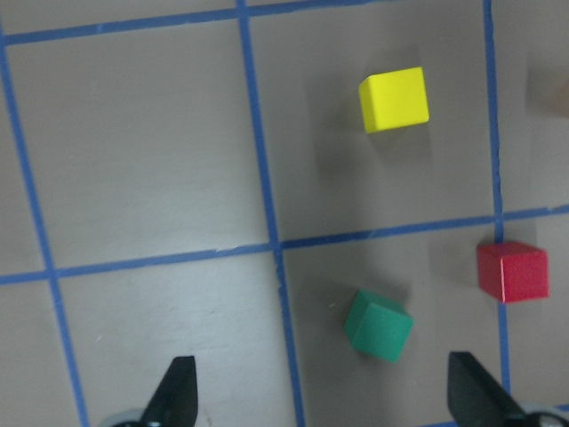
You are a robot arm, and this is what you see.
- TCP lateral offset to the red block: 225 mm to the right
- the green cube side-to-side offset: 85 mm to the right
